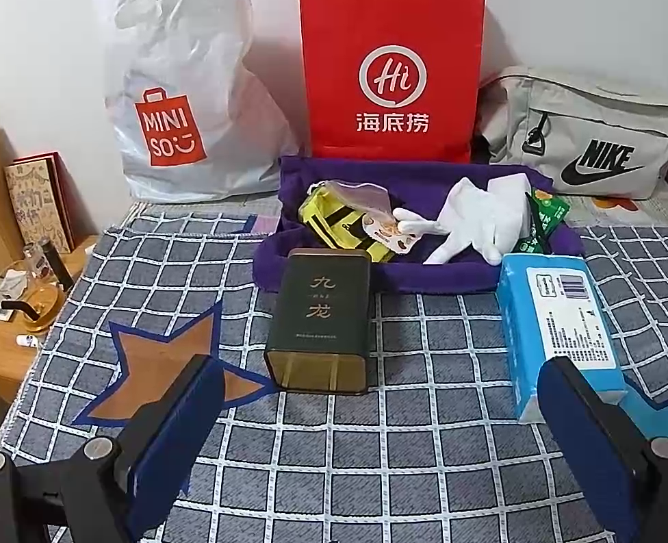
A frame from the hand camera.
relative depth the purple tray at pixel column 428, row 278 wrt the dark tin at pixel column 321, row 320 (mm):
79
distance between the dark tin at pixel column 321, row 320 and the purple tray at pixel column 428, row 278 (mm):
134
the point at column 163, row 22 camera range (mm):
374
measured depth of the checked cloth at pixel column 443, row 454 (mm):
304
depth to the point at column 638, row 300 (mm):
378
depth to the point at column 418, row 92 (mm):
495
